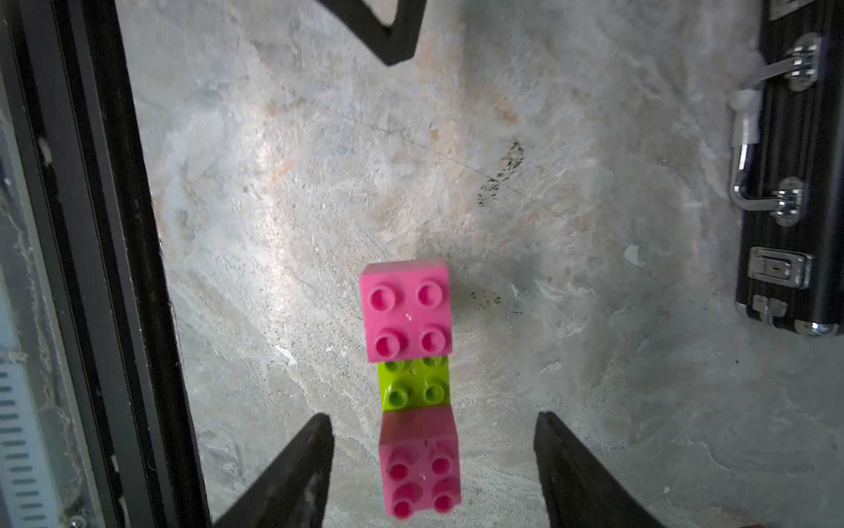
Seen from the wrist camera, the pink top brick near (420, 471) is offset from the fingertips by 0.4 centimeters left.
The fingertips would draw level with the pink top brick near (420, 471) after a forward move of 0.7 centimeters.
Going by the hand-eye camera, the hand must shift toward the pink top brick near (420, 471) down.
